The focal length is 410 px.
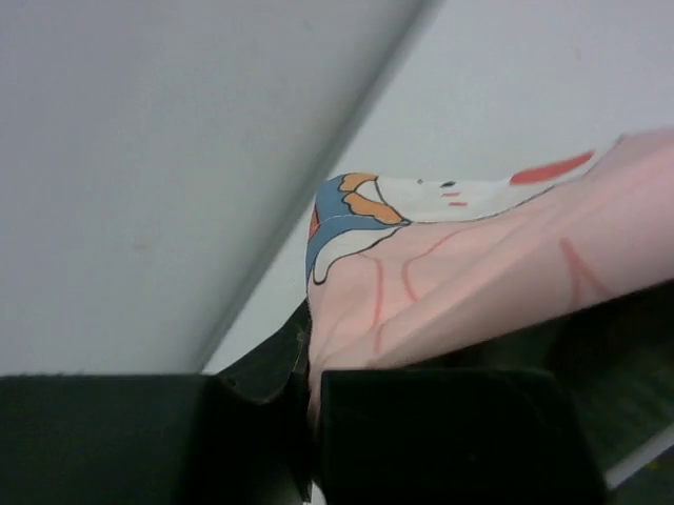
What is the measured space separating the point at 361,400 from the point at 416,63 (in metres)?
0.591

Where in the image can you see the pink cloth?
(463, 285)

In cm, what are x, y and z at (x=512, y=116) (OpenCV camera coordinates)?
(20.7, -15.7, 46.2)

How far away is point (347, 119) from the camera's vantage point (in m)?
0.622

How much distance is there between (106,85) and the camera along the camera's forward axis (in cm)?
43.7

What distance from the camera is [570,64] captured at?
1.402 ft

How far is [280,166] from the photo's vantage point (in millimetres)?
646

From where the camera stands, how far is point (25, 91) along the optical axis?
0.397 m

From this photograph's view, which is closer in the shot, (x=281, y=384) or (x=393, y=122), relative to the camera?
(x=281, y=384)

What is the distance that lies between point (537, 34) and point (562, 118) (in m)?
0.105

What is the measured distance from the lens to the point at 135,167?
507 mm

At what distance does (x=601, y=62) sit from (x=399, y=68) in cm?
24.6

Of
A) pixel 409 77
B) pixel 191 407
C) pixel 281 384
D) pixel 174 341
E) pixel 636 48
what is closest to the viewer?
pixel 191 407

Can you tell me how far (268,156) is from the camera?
62.2 cm

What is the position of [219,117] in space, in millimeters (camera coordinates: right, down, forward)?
(-145, -180, 540)

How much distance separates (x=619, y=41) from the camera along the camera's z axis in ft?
1.315

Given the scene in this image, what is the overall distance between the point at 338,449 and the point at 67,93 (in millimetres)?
504
